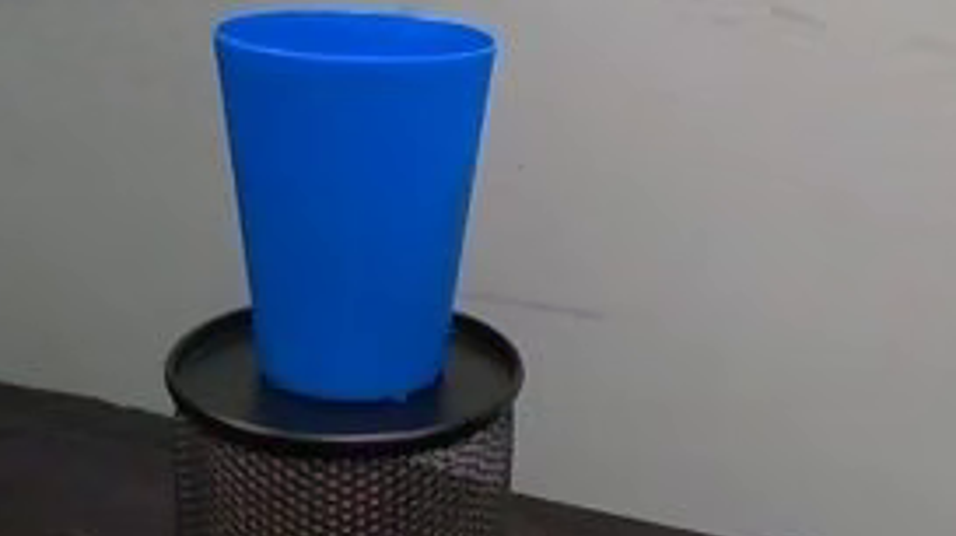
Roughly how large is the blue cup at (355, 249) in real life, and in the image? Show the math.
Physical size: about 9.4 cm
Edge pixels: (355, 12), (355, 397)
Apparent size = 397 - 12 = 385 px
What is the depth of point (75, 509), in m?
0.435
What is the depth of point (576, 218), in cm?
76.0
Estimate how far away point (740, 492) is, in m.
0.792
